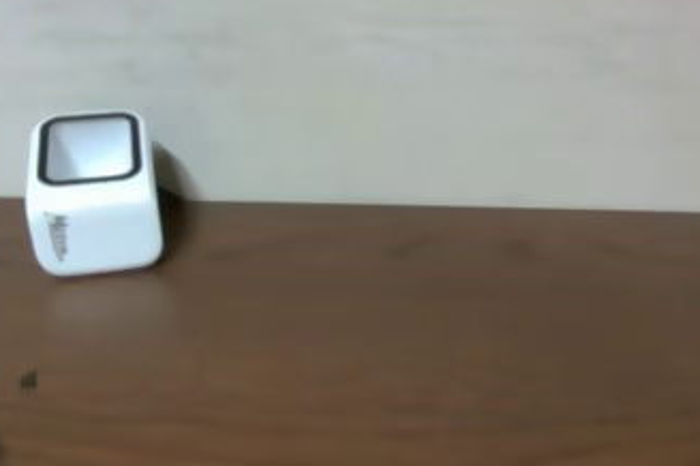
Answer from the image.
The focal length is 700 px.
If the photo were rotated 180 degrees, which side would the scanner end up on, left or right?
Right
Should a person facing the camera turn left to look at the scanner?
No
